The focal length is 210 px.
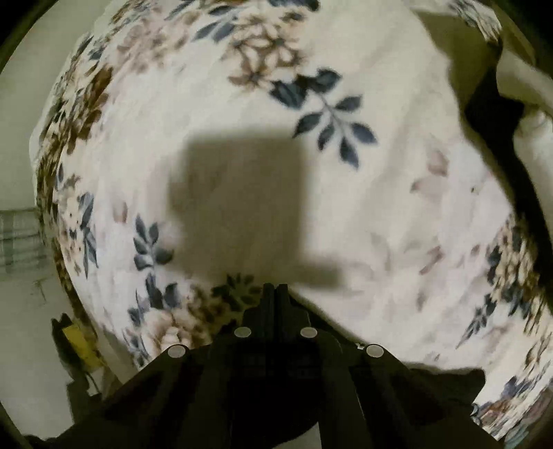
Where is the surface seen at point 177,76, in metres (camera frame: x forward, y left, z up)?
(0.135, 0.086, 0.140)

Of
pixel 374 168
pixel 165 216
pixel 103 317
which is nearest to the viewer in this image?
pixel 374 168

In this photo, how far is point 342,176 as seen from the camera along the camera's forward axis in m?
0.117

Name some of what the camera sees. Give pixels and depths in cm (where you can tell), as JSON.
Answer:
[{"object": "white sheet", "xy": [523, 79]}, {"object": "blanket", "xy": [381, 207], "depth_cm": 11.3}]

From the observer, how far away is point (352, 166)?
114 millimetres

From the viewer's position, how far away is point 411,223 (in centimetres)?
10.9

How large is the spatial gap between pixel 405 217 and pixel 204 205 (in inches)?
5.17

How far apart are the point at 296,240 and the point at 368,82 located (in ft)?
0.387

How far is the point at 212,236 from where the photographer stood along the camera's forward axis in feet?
0.459

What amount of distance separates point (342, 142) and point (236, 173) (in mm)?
69

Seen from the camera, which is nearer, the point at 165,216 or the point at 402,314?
the point at 402,314

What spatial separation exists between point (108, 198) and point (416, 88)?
28.4 cm

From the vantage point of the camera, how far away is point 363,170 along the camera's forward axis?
113 millimetres

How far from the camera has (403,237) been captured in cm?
11.1

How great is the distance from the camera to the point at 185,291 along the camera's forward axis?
0.149 metres

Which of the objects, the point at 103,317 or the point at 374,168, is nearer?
the point at 374,168

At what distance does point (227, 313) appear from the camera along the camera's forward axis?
0.470ft

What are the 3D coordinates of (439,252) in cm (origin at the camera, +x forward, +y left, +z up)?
(10.5, -10.6, -1.2)
